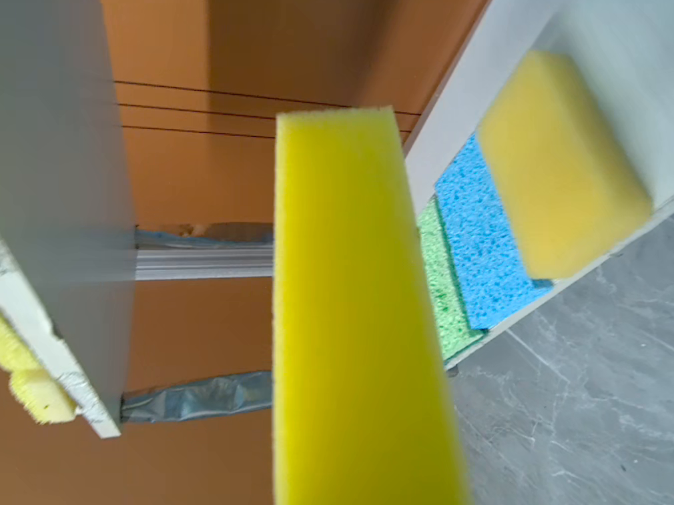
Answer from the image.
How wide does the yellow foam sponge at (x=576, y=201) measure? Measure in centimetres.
7.1
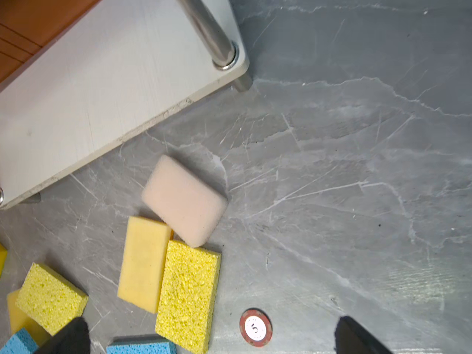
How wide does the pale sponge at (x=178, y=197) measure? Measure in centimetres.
7.2
